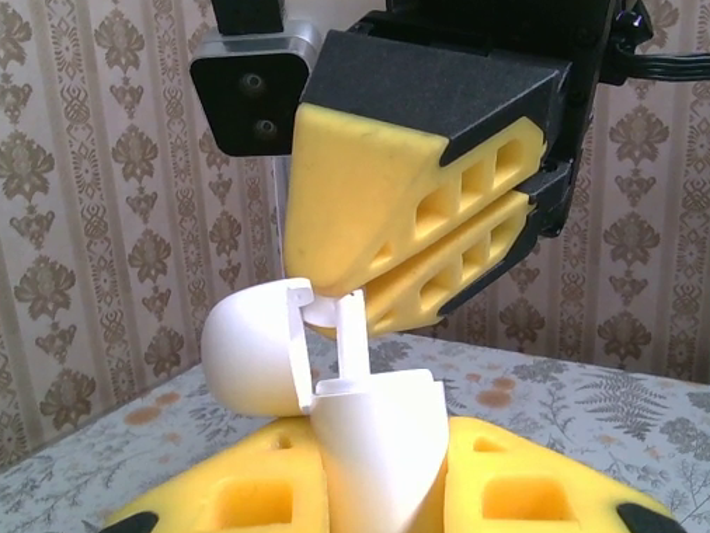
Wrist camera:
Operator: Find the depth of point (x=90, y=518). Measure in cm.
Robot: 49.1 cm.
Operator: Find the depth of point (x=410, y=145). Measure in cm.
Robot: 10.4 cm.
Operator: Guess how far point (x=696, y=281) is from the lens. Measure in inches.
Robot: 26.3 in.
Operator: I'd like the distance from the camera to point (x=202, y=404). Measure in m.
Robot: 0.668 m.
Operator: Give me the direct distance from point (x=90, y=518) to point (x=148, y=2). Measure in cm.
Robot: 59.1 cm.
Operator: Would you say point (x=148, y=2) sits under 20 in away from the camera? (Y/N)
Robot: N.
